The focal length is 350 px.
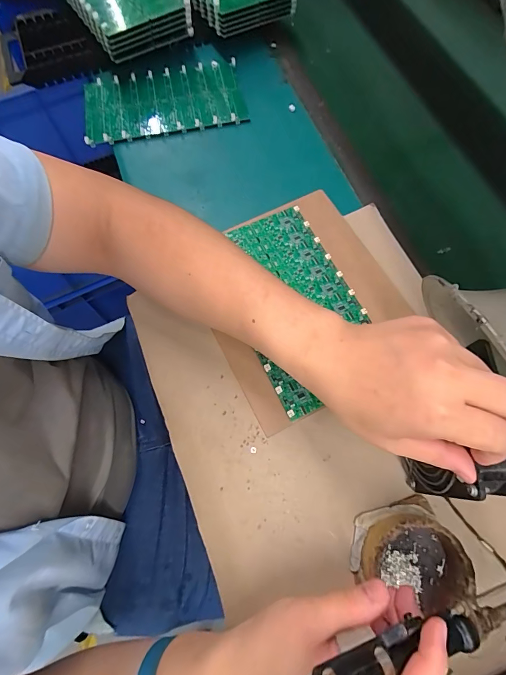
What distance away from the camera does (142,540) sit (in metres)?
0.47

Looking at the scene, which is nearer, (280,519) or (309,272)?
(280,519)

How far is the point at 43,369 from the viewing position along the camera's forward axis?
348 mm

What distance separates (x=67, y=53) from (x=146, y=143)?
238mm

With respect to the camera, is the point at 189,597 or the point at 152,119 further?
the point at 152,119

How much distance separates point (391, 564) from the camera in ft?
1.04

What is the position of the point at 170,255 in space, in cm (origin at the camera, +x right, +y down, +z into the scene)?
(-7.2, -7.2, 30.2)

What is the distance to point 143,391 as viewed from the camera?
1.778 ft

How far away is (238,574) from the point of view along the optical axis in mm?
330

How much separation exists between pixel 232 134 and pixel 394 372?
0.47m

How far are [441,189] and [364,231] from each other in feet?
0.45

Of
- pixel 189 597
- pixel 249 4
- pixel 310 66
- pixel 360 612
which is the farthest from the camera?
pixel 310 66

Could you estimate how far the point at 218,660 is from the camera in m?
0.26

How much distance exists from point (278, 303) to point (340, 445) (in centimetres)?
18.3

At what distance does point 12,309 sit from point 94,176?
0.463 ft

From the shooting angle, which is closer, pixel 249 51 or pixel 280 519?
pixel 280 519

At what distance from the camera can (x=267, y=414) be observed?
0.38 meters

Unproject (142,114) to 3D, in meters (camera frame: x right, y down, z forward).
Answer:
(-0.176, -0.355, 0.550)

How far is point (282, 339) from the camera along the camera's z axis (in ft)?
0.86

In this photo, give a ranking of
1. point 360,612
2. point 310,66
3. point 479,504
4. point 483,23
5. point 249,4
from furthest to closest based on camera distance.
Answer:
point 483,23
point 310,66
point 249,4
point 479,504
point 360,612

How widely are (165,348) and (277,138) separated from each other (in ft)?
1.18

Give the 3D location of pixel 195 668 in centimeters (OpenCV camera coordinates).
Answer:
(-4.4, 25.5, 26.7)

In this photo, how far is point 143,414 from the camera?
524 mm
